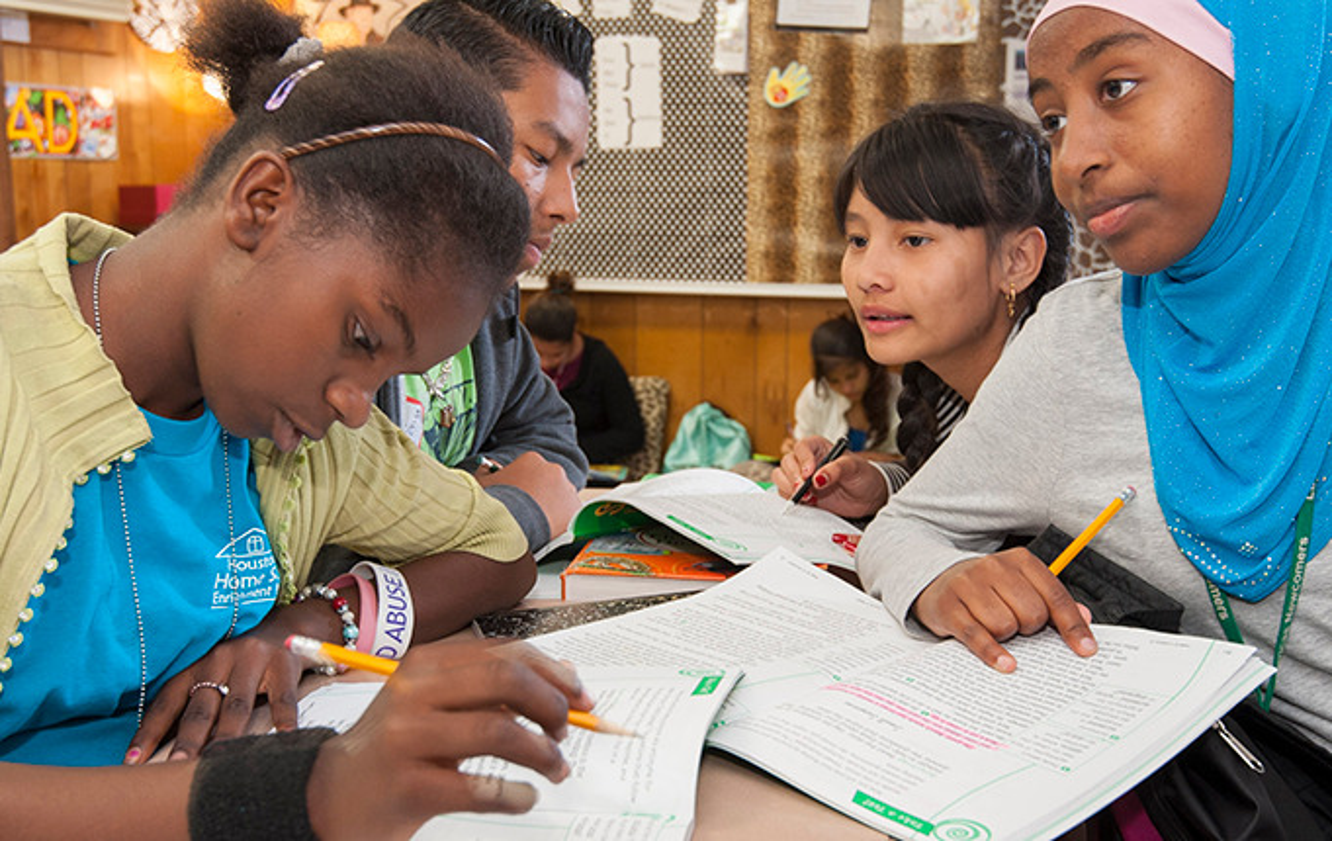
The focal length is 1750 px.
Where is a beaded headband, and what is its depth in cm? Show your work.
Pixel: (390, 133)
Edge pixels: (278, 151), (493, 147)
Span in pixels = √((493 - 278)² + (151 - 147)²) = 215 px
Real span ≈ 12.1 cm
Distance from the camera = focal length × real span / span in pixels = 1750 × 12.1 / 215 = 98.5 cm
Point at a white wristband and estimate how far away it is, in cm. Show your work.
Pixel: (390, 609)
Edge pixels: (380, 564), (399, 658)
Span in pixels = √((399 - 380)² + (658 - 564)²) = 96 px
Real span ≈ 6.2 cm
Distance from the camera = focal length × real span / span in pixels = 1750 × 6.2 / 96 = 113.0 cm
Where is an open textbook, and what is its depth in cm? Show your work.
Pixel: (722, 517)
Edge pixels: (587, 503), (859, 536)
Span in pixels = √((859 - 587)² + (536 - 503)²) = 274 px
Real span ≈ 21.7 cm
Distance from the camera = focal length × real span / span in pixels = 1750 × 21.7 / 274 = 138.6 cm
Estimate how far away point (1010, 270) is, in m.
1.576
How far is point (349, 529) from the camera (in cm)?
119.0
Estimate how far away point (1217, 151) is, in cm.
110.2
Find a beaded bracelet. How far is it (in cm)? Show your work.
Pixel: (343, 619)
Edge pixels: (323, 585), (345, 669)
Span in pixels = √((345 - 323)² + (669 - 585)²) = 87 px
Real span ≈ 5.6 cm
Distance from the camera = focal length × real span / span in pixels = 1750 × 5.6 / 87 = 112.6 cm
